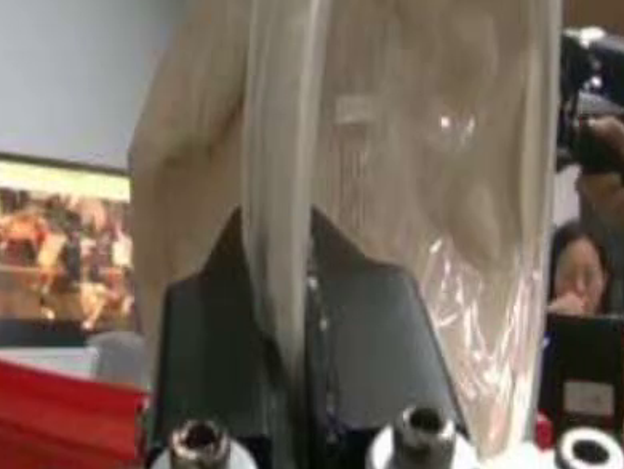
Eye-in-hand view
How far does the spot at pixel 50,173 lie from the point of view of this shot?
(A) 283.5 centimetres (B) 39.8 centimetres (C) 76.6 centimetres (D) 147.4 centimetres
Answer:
D
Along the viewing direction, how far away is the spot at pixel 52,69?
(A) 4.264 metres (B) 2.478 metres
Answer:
A
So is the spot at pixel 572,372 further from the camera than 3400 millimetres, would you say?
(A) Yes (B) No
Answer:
B
